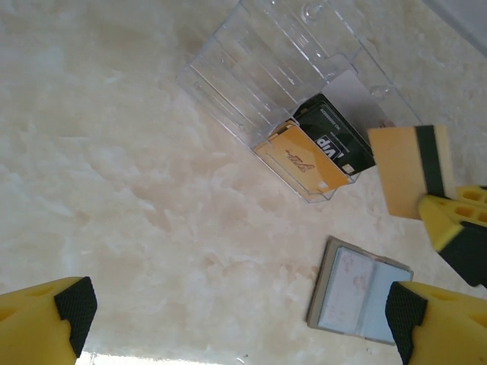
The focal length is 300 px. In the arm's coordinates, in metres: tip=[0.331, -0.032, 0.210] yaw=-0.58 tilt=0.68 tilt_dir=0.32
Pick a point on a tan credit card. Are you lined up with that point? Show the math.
Tan credit card: pixel (399, 171)
Spot straight below the gripper: (142, 234)
Offset right in the picture ≈ 0.174 m
Offset up in the picture ≈ 0.054 m
Picture right, in the arm's axes = (cos(yaw), sin(yaw)) = (cos(-0.58), sin(-0.58)) = (0.836, -0.548)
Picture up, in the arm's axes = (-sin(yaw), cos(yaw)) = (0.548, 0.836)
Move = offset right * picture right + offset up * picture up = 0.174 * (0.836, -0.548) + 0.054 * (0.548, 0.836) = (0.175, -0.050) m
New position = tip + move = (0.331, -0.032) + (0.175, -0.050) = (0.506, -0.082) m
Distance to move = sqrt(0.175^2 + (-0.050)^2) = 0.182 m
Lined up (within 0.02 m)? 0.182 >= 0.02, so no
